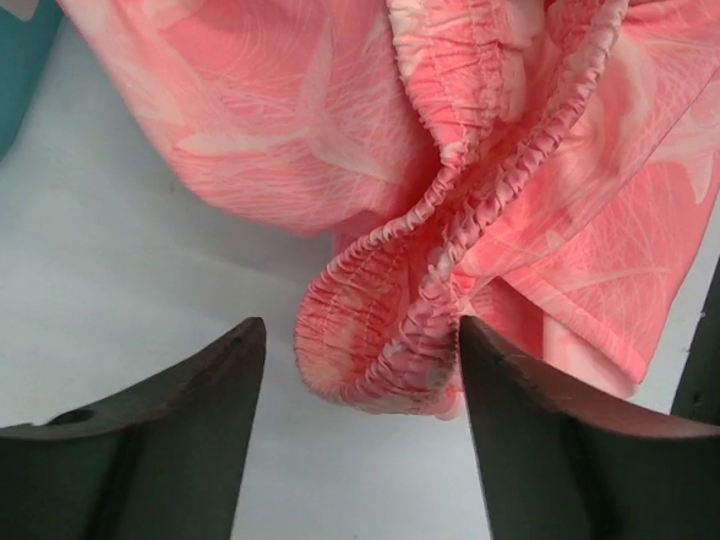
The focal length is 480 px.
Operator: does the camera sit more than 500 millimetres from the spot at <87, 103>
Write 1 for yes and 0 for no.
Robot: 0
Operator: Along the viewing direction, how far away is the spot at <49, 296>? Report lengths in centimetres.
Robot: about 22.7 centimetres
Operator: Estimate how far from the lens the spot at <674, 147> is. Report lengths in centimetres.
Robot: about 17.5 centimetres
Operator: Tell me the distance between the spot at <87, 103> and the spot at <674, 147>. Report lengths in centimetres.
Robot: about 24.7 centimetres
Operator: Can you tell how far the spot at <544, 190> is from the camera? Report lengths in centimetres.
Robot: about 16.2 centimetres
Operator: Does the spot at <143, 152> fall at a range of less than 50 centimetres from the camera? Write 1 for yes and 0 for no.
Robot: 1
